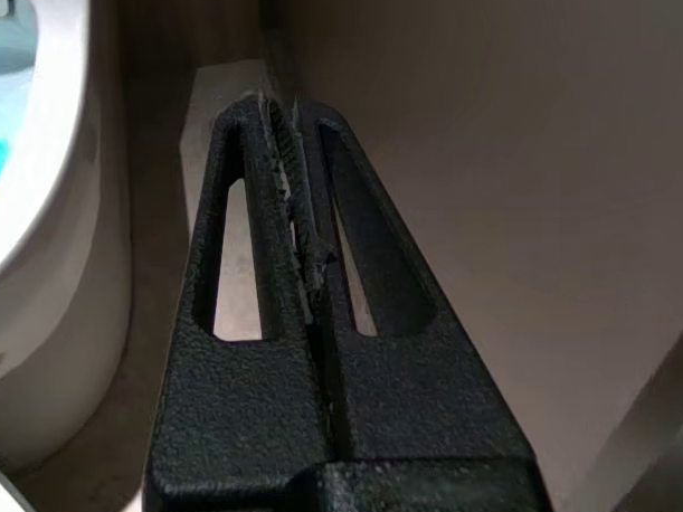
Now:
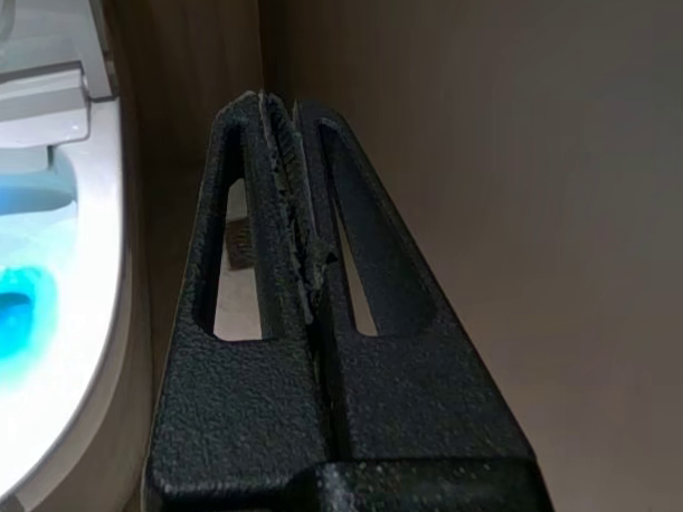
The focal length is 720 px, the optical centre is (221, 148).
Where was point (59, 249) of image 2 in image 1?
[19, 110]
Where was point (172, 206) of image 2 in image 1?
[156, 109]
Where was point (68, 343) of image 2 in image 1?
[19, 171]
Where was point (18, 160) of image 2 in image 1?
out of view
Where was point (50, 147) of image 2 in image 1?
out of view
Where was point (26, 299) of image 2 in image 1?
out of view
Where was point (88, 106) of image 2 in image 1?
out of view
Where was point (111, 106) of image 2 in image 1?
out of view
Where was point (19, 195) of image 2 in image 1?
out of view
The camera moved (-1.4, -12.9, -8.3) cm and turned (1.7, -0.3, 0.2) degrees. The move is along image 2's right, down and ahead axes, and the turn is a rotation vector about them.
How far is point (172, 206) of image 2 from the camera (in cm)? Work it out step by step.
Match in image 1: (156, 109)
Lens distortion: small
Without the rotation = (156, 109) rotated by (-1.7, 0.3, -0.2) degrees = (160, 131)
Shift in y = 131 - 206 = -75 px
Pixels from centre = 131 - 148 = -17 px
Depth = (focal length * move down - pixels from centre * move ahead) / shift = (720 * (-12.9) - (-17) * (-8.3)) / (-75) = (-9288 - 141.1) / (-75) = -9429.1 / (-75) = 125.7 cm
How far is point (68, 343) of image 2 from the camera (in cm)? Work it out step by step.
Match in image 1: (19, 171)
Lens distortion: small
Without the rotation = (19, 171) rotated by (-1.7, 0.3, -0.2) degrees = (23, 193)
Shift in y = 193 - 343 = -150 px
Pixels from centre = 193 - 148 = 45 px
Depth = (focal length * move down - pixels from centre * move ahead) / shift = (720 * (-12.9) - 45 * (-8.3)) / (-150) = (-9288 - (-373.5)) / (-150) = -8914.5 / (-150) = 59.4 cm
